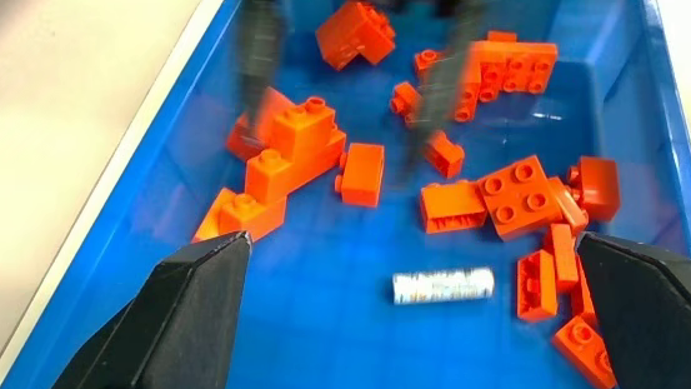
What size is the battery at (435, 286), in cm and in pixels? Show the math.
True size ~ 4.4 cm
Endpoints: (393, 289), (494, 282)
Apparent size = sqrt((494 - 393)**2 + (289 - 282)**2) = 101 px
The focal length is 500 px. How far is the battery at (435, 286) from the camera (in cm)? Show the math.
Distance = focal length * true size / apparent size = 500 * 4.4 / 101 = 21.8 cm
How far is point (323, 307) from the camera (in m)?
0.220
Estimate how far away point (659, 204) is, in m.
0.199
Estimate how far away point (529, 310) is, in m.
0.208
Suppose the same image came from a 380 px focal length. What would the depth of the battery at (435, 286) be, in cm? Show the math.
Distance = focal length * true size / apparent size = 380 * 4.4 / 101 = 16.6 cm
